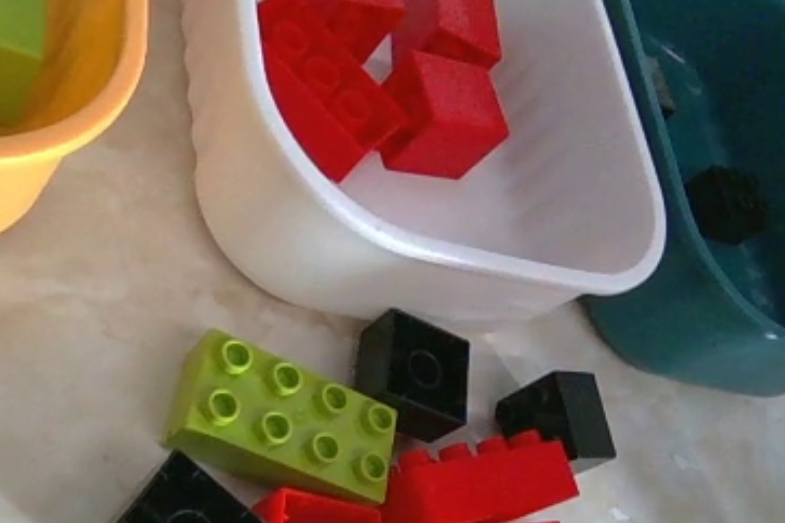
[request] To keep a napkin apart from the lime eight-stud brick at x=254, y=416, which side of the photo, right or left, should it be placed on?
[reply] right
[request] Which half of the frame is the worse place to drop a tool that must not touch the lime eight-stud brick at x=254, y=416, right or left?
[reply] left
